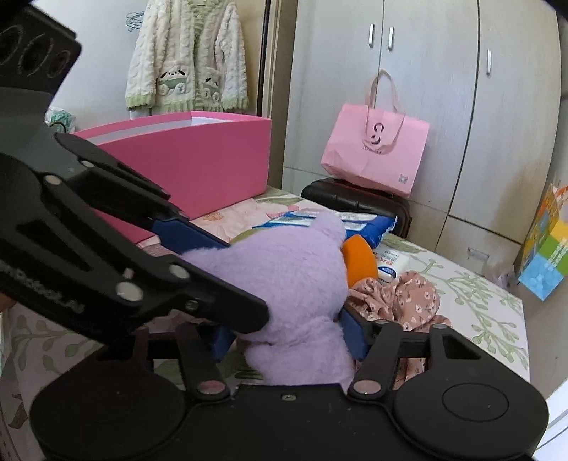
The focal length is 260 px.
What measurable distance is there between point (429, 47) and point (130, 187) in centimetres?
98.6

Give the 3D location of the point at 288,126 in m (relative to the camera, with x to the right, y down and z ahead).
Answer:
(0.002, -0.517, 1.008)

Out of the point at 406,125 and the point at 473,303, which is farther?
the point at 406,125

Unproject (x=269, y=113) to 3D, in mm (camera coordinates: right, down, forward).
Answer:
(-89, -659, 1141)

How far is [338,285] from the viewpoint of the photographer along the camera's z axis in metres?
0.125

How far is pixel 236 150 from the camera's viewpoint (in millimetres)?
307

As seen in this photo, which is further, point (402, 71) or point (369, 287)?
point (402, 71)

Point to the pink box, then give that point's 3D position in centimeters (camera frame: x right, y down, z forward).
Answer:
(199, 159), at (-9.8, -10.1, 26.8)

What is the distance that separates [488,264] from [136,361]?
1.116 meters

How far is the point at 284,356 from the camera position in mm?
115

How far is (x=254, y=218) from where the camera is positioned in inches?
12.33

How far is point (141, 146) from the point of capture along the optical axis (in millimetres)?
204

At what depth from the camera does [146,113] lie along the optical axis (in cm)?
85.5

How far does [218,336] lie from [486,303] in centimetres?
25.9

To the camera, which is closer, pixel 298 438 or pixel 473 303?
pixel 298 438

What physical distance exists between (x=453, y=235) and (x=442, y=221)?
0.072 m

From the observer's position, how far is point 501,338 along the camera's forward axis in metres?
0.174

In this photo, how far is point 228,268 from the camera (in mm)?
125
